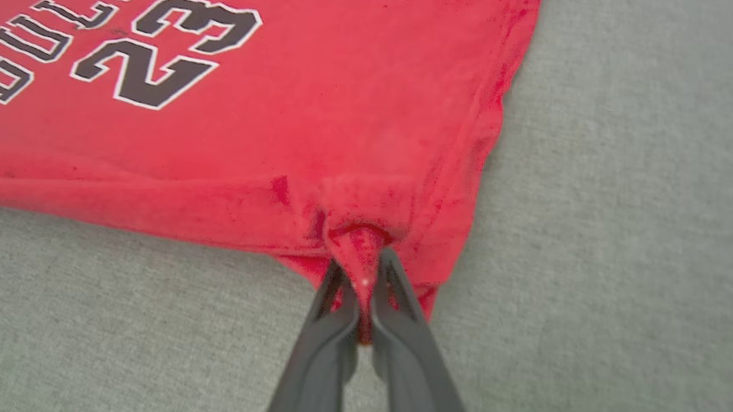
measured depth of the point at column 725, row 147:
187 mm
measured depth of the point at column 613, row 251:
164 mm
measured depth of the point at column 13, row 58:
241 mm
